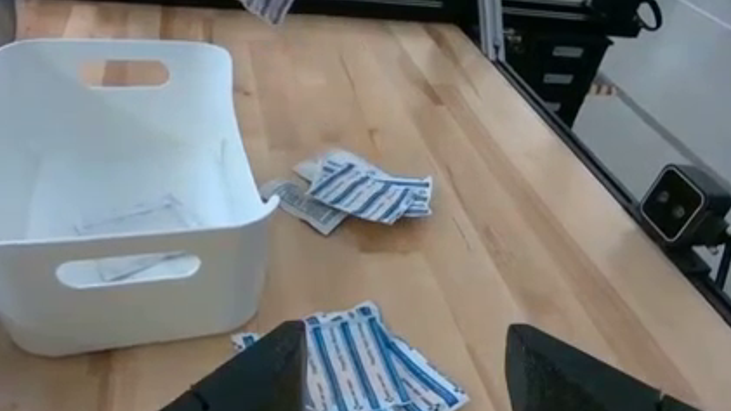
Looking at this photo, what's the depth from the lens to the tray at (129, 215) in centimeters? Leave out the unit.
35.3
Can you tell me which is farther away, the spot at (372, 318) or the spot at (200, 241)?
spot at (372, 318)
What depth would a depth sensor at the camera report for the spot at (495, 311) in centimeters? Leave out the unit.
34.0
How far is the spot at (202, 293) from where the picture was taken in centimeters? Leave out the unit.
26.5
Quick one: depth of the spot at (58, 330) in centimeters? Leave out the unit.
25.4
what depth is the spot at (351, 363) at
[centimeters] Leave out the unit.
28.7
